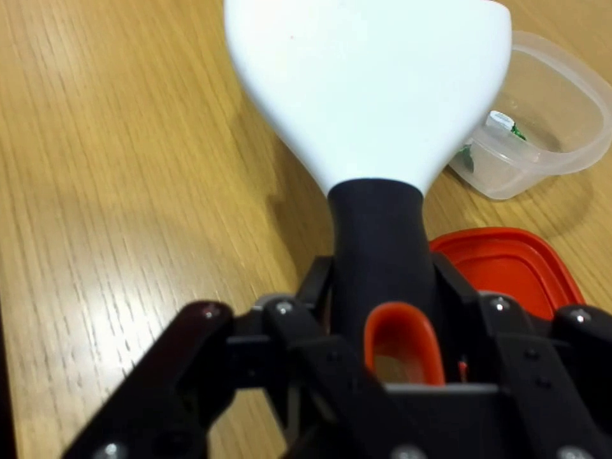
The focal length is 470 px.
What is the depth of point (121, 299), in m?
0.297
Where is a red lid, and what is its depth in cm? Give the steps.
Location: (507, 262)
Opposite edges: (444, 234), (581, 295)
Size in pixels = sqrt((581 - 444)**2 + (295 - 234)**2) = 150 px
Actual size ~ 10.1 cm
Depth = focal length * actual size / size in pixels = 470 * 10.1 / 150 = 31.6 cm
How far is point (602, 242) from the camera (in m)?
0.372
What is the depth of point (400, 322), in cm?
13.2
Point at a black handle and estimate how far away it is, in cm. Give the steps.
Location: (383, 263)
Opposite edges: (334, 270), (433, 268)
Size in pixels = sqrt((433 - 334)**2 + (270 - 268)**2) = 99 px
Actual size ~ 3.2 cm
Depth = focal length * actual size / size in pixels = 470 * 3.2 / 99 = 15.2 cm
